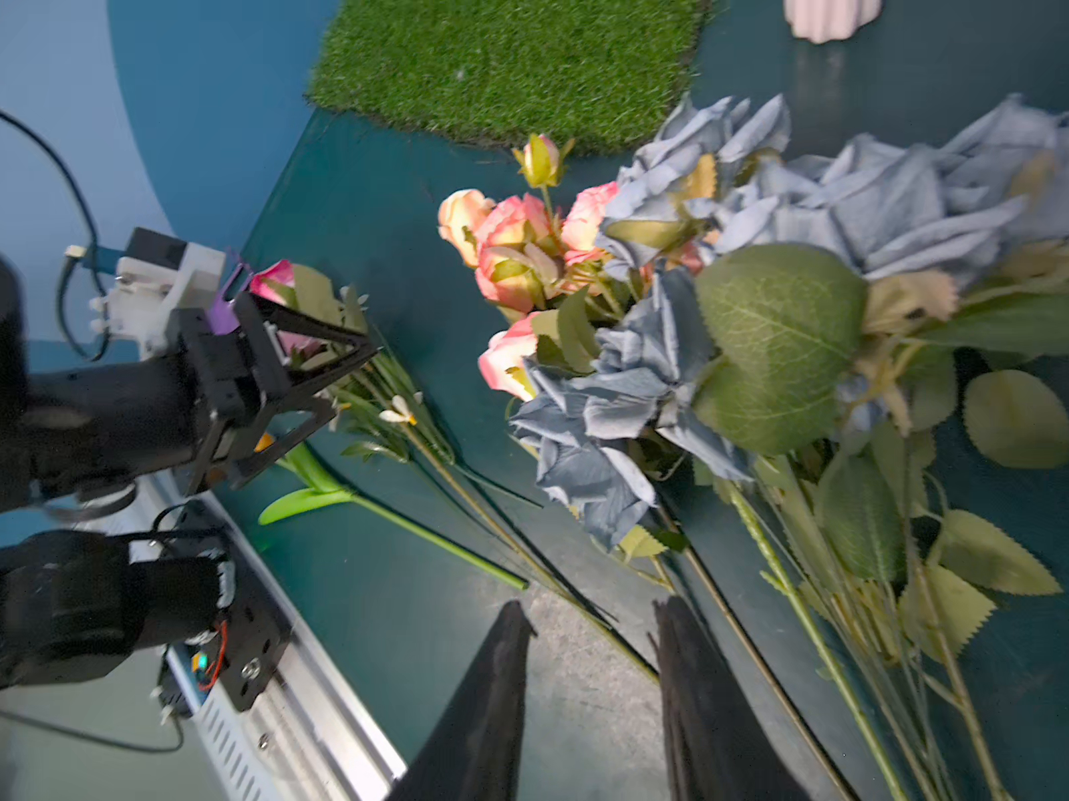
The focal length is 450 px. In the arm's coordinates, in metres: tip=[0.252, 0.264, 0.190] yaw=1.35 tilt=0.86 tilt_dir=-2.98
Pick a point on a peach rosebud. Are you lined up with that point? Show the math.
Peach rosebud: pixel (466, 209)
Where the gripper would land if lowered straight down: (710, 575)
Error right in the picture: about -0.158 m
Error up in the picture: about 0.239 m
Picture right, in the arm's axes = (cos(yaw), sin(yaw)) = (cos(1.35), sin(1.35)) = (0.219, 0.976)
Picture up, in the arm's axes = (-sin(yaw), cos(yaw)) = (-0.976, 0.219)
Move = error right * picture right + error up * picture up = -0.158 * (0.219, 0.976) + 0.239 * (-0.976, 0.219) = (-0.268, -0.102) m
Goal = tip + move = (0.252, 0.264) + (-0.268, -0.102) = (-0.016, 0.162) m
Distance to move = sqrt((-0.268)^2 + (-0.102)^2) = 0.287 m
Lined up (within 0.02 m)? 0.287 >= 0.02, so no
